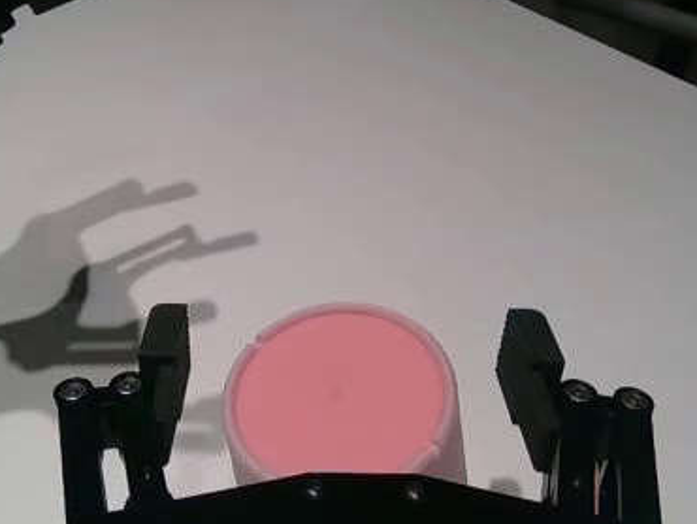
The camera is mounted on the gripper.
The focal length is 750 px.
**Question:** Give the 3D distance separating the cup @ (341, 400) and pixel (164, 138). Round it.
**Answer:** about 26 centimetres

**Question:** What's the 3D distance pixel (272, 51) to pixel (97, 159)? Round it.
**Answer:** about 13 centimetres

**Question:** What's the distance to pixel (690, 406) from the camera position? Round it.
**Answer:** about 25 centimetres

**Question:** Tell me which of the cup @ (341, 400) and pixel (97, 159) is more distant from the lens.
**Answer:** pixel (97, 159)

